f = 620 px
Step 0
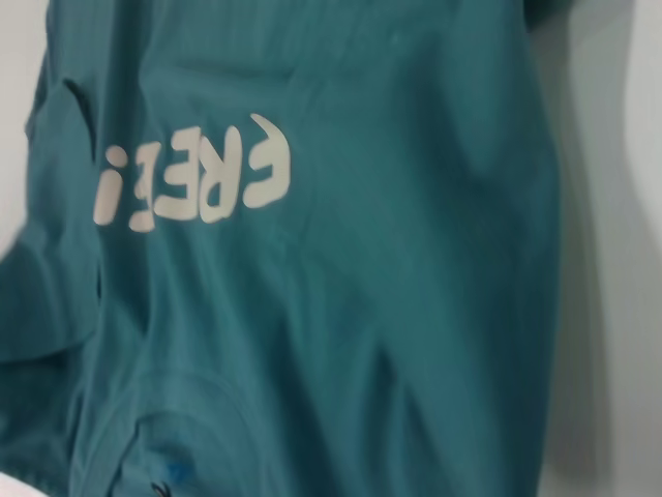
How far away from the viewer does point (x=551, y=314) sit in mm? 197 millimeters
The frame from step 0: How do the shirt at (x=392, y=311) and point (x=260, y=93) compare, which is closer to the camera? the shirt at (x=392, y=311)
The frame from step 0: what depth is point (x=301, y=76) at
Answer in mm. 293 millimeters
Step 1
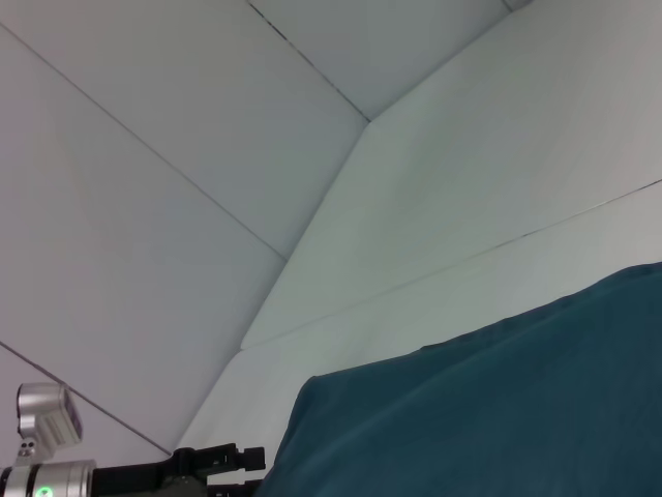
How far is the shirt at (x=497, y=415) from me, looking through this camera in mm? 419 millimeters
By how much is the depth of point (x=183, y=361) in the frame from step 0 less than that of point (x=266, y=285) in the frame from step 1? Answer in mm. 759 millimeters
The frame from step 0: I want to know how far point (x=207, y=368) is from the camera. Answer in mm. 324 millimeters
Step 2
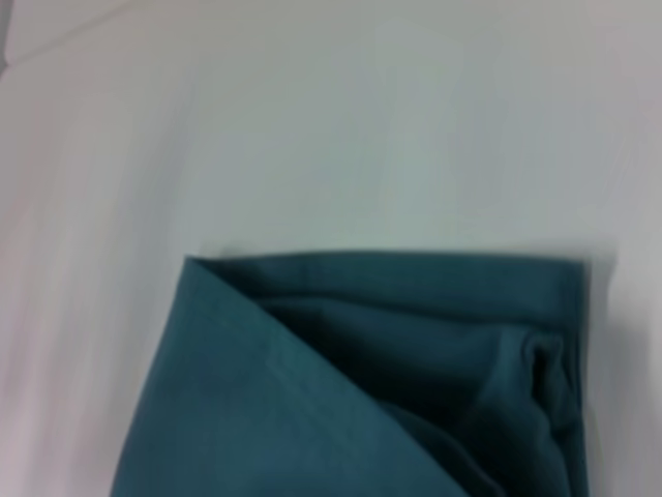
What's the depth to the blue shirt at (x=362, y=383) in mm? 280 millimeters
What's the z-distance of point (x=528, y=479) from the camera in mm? 222 millimeters
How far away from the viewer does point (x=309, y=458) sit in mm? 268 millimeters
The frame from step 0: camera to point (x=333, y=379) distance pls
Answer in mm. 252 millimeters
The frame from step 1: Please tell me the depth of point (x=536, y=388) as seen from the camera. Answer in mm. 406 millimeters
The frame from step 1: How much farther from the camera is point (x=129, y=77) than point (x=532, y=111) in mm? 319 millimeters
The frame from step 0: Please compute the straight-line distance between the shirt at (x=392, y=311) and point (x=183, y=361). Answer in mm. 155 millimeters
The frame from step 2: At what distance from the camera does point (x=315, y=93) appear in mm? 368 millimeters
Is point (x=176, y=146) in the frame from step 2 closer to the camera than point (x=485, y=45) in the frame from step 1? yes
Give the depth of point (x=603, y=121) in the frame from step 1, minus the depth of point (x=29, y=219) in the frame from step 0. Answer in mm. 97 millimeters
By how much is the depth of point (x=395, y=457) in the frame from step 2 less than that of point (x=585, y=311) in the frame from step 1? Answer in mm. 182 millimeters
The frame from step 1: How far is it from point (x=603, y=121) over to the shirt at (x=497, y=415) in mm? 307 millimeters
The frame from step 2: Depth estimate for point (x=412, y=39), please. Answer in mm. 326 millimeters
